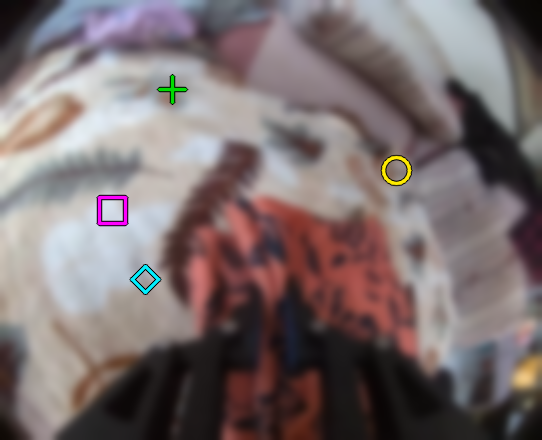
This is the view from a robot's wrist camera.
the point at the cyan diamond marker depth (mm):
136
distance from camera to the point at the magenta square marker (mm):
140
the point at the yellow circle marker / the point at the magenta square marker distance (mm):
755
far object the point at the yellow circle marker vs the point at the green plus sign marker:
point at the yellow circle marker
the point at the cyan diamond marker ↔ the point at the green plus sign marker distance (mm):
283
